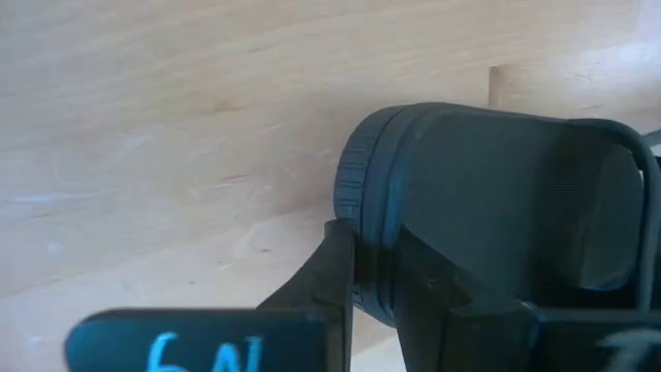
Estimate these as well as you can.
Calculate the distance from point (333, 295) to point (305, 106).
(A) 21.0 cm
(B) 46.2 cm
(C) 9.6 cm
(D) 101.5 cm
C
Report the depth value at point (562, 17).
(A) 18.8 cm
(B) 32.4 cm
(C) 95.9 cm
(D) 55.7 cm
A
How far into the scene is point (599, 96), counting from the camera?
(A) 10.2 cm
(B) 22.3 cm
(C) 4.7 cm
B
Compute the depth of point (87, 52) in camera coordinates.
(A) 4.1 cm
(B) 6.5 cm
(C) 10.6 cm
C
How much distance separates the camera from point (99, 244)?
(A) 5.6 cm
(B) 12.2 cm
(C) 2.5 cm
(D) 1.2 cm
B
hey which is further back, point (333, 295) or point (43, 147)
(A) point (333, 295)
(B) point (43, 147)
B
